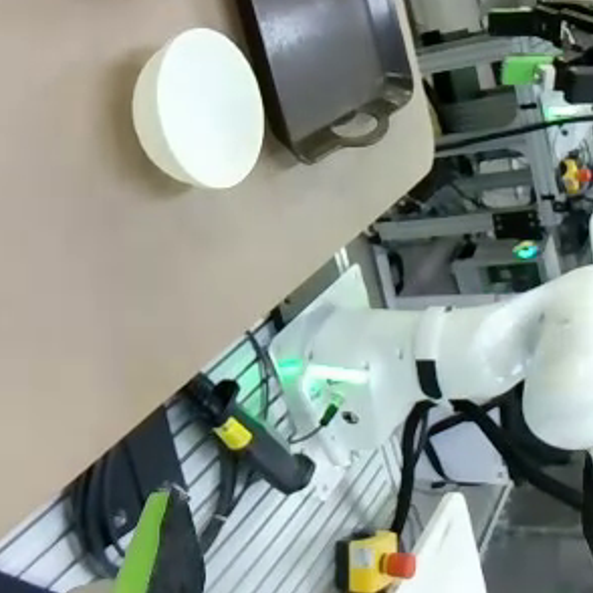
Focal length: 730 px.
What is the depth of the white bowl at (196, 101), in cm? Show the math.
True span ≈ 12.0 cm
Edge pixels: (197, 29), (197, 186)
Apparent span = 186 − 29 = 157 px
Depth = focal length × true span / apparent span = 730 × 12.0 / 157 = 55.8 cm
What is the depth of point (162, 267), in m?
0.596
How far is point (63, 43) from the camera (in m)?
0.499
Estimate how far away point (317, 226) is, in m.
0.847
